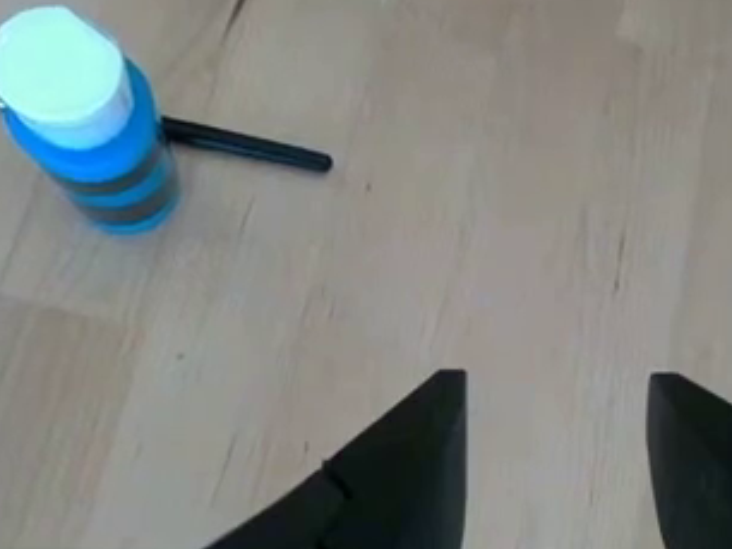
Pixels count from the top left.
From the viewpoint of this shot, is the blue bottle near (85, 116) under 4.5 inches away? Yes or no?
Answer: No
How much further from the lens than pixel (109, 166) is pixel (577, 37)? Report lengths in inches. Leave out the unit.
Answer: 4.0
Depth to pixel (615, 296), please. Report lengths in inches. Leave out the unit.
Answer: 11.6
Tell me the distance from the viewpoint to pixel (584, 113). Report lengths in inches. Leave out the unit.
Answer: 12.0
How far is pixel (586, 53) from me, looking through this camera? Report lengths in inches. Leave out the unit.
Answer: 12.2
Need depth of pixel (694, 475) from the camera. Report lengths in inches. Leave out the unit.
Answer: 3.3
